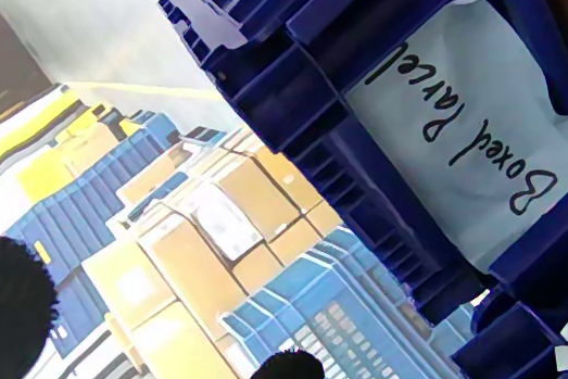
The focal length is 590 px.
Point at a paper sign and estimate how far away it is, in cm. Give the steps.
Pixel: (491, 155)
Opposite edges: (410, 186), (540, 68)
Span in the image = √((540 − 410)² + (186 − 68)²) = 176 px
Physical span ≈ 8.5 cm
Depth = focal length × physical span / span in the image = 590 × 8.5 / 176 = 28.5 cm
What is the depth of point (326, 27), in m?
0.247
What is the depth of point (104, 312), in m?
0.556
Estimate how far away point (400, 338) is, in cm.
50.1
